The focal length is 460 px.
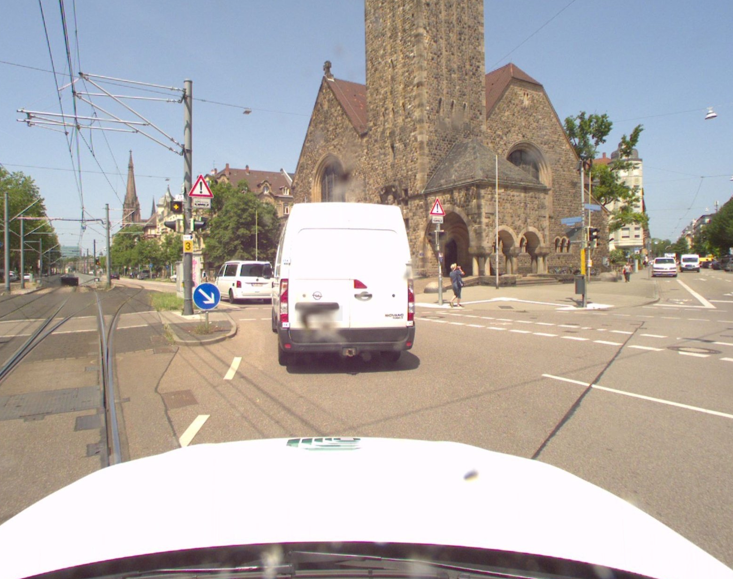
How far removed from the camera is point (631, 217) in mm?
68798

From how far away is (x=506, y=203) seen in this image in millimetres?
31043

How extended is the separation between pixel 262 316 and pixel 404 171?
24821 millimetres

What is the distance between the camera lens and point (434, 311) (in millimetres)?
17588

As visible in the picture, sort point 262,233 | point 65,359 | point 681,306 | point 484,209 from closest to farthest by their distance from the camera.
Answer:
point 65,359 → point 681,306 → point 484,209 → point 262,233

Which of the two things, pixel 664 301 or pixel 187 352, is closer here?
pixel 187 352

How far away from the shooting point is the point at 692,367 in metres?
7.49

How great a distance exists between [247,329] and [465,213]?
23.0 m

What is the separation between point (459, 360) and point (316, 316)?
268 cm

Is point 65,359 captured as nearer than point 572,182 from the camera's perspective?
Yes

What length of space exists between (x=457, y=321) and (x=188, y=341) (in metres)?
8.02

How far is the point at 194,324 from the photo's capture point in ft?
37.8

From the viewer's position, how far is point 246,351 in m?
8.15

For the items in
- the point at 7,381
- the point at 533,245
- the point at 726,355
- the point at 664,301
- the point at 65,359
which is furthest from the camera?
the point at 533,245

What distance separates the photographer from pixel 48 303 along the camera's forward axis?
1978 centimetres

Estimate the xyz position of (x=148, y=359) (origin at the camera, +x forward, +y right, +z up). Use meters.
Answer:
(7.40, -3.69, -1.16)

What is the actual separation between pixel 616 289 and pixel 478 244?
7966 millimetres

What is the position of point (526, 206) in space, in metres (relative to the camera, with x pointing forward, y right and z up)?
(32.43, 10.82, 5.67)

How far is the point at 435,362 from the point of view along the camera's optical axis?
738 centimetres

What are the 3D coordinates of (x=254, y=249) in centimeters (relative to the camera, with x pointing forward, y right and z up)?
(5145, -1319, 458)

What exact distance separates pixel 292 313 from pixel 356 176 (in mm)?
36513

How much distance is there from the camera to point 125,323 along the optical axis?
40.2ft

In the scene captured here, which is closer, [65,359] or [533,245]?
[65,359]
